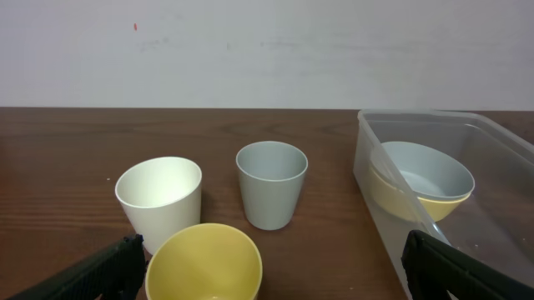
**Sorting the yellow cup near 204,266 and the white cup near 271,162 by pixel row counted from the top, smallest first, which ends up first in the list: the white cup near 271,162 or the yellow cup near 204,266?**
The white cup.

**Suppose scene points in front of the lens get negative z values. Which object's z is the maximum of the two, the white cup near 271,162 or the yellow cup near 204,266?**
The yellow cup.

**Suppose the picture is drawn on a screen starting at its bottom row. Which shows up first, the yellow cup near 204,266 or the white cup near 271,162?**
The yellow cup.

